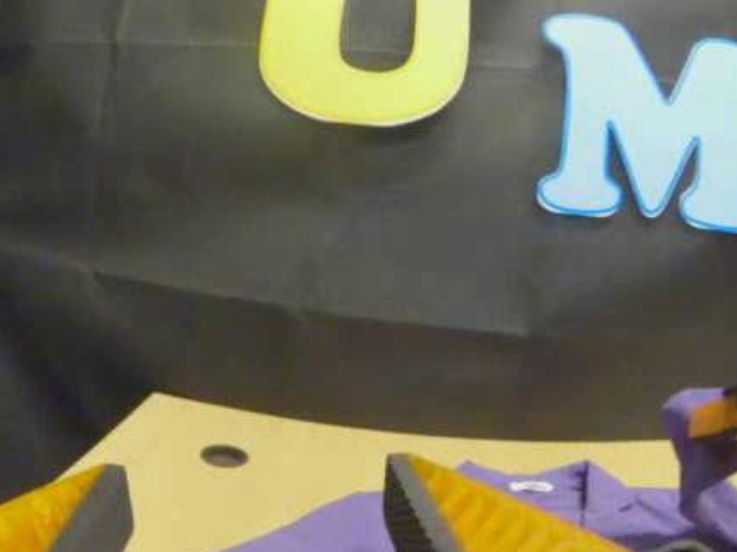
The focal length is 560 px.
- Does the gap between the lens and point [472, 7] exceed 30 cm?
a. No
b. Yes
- b. Yes
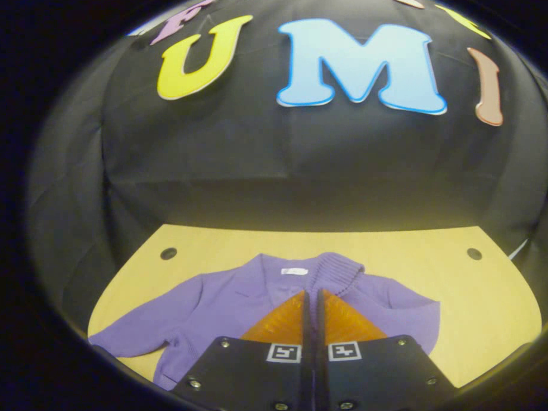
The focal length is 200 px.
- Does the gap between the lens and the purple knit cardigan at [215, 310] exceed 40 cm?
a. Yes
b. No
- b. No
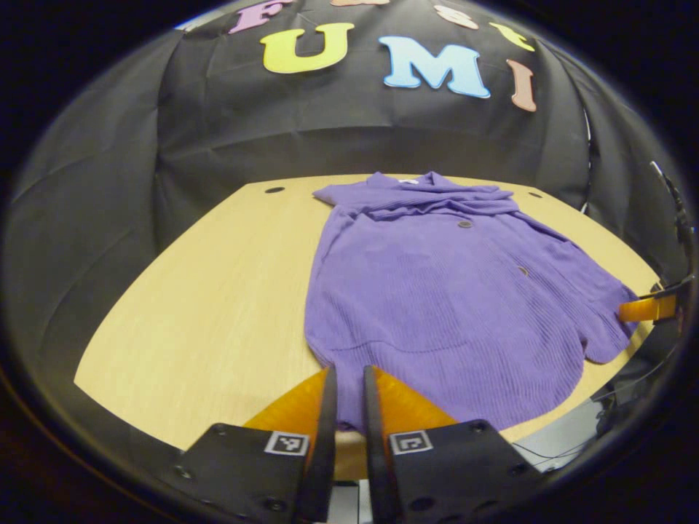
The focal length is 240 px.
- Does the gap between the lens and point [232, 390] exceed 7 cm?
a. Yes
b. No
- a. Yes
